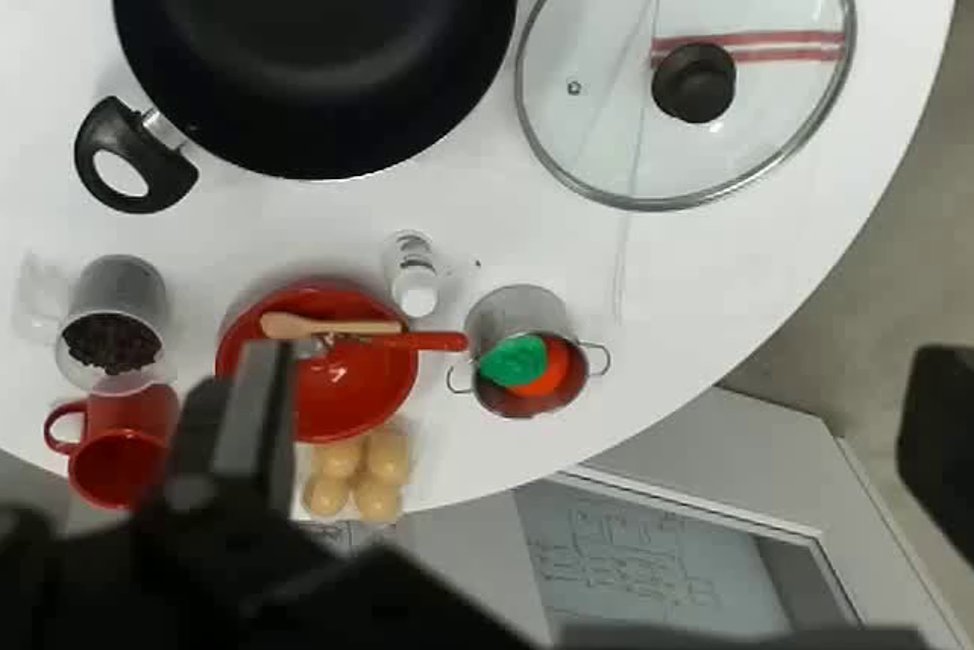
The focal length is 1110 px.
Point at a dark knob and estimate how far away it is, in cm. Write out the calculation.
Location: (697, 69)
Endpoints: (651, 83), (735, 83)
Apparent size = 735 - 651 = 84 px
Actual size: about 5.9 cm
Distance = focal length * actual size / apparent size = 1110 * 5.9 / 84 = 78.0 cm
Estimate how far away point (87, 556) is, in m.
0.112
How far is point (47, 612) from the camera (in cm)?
10.0
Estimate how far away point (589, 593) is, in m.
1.669
